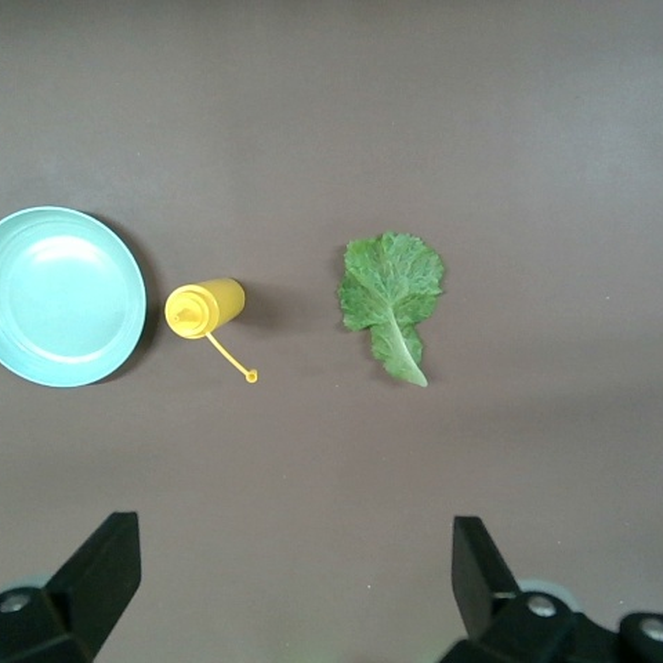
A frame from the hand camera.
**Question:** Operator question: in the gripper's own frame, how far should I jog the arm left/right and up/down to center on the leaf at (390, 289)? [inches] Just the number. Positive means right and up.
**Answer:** [2.9, 2.3]

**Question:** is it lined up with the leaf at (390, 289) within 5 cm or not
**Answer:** no

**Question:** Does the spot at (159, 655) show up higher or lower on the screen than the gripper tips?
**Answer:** lower

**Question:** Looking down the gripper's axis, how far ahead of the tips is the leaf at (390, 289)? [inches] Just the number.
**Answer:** 16.9

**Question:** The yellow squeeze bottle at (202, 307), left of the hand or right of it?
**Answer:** left

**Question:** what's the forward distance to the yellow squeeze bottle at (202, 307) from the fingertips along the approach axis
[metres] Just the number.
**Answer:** 0.301

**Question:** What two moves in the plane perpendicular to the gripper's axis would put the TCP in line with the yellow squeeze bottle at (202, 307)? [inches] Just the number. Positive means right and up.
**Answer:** [-4.0, 1.9]

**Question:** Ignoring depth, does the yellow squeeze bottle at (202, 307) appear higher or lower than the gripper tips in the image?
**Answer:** higher

